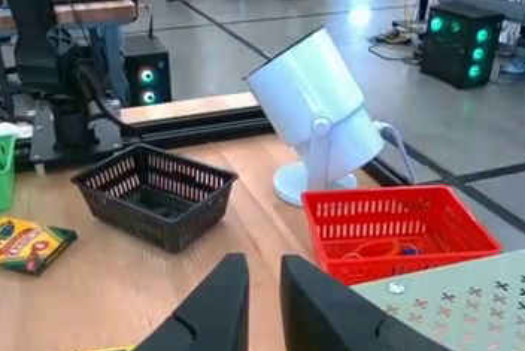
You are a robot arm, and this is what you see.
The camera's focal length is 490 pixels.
I'm about to grab the black basket. How wide is it? No need to be exact.
16 cm
For this photo, is the black basket or the yellow crayon box near x=18, y=245 closer to the camera?
the yellow crayon box
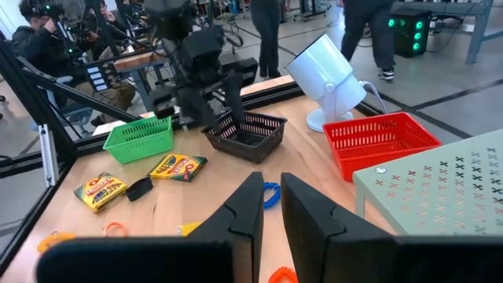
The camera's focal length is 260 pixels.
I'm about to grab the green bin. How wide is it? No need to be exact.
15 cm
For this photo, is the green bin or the black basket closer to the camera?
the black basket
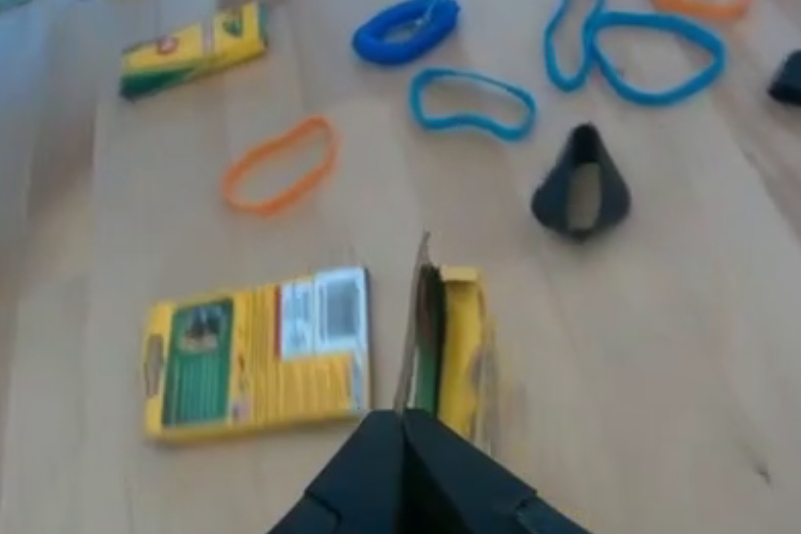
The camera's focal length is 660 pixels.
I'm about to grab the small black clip near x=583, y=152. How wide is it? No need to be exact.
4 cm
For this photo, is the yellow crayon box near x=201, y=50 or the small black clip near x=583, y=152 closer to the camera?
the small black clip
